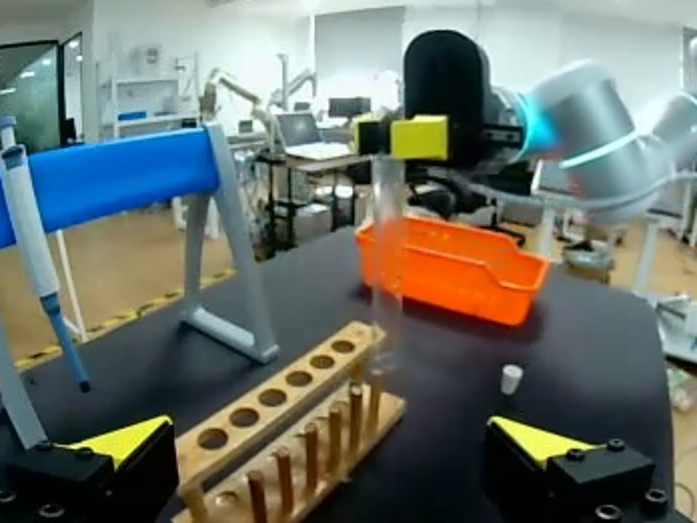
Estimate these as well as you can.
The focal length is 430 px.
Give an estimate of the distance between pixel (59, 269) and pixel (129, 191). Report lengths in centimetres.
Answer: Somewhere around 296.6 centimetres.
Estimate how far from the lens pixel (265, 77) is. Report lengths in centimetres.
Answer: The camera is 560.8 centimetres from pixel (265, 77).
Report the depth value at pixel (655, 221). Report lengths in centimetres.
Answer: It's 151.6 centimetres away.
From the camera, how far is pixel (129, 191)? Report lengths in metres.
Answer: About 0.352 metres.
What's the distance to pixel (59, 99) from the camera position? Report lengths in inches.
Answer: The depth is 176.2 inches.
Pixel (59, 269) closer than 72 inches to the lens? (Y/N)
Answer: N.
